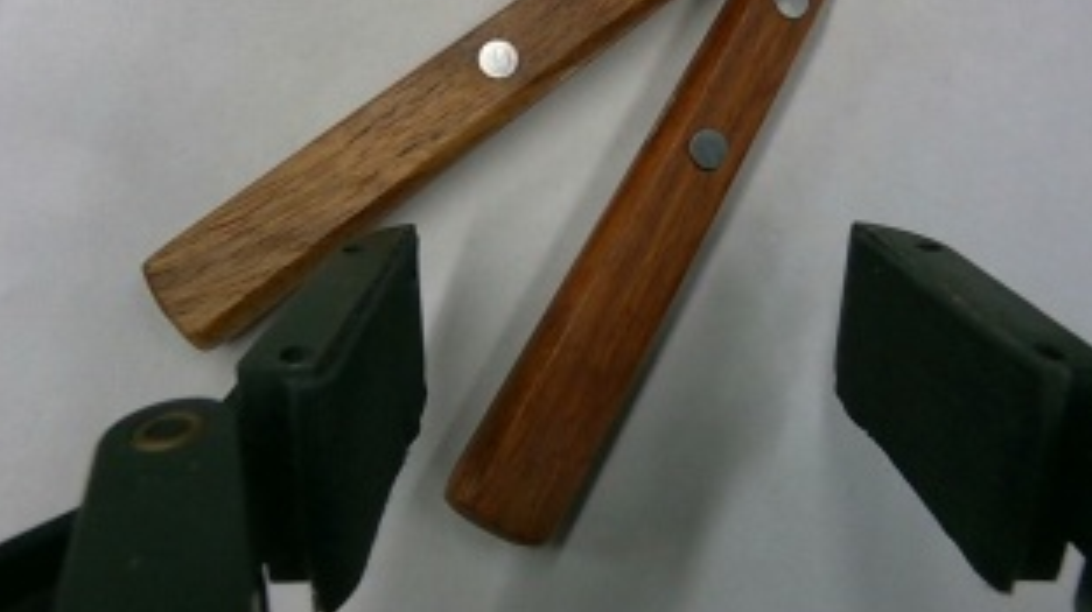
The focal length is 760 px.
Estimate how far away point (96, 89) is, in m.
0.12
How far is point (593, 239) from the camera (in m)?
0.11
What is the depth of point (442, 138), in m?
0.11
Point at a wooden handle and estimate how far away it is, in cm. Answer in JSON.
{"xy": [239, 260], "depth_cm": 11.0}
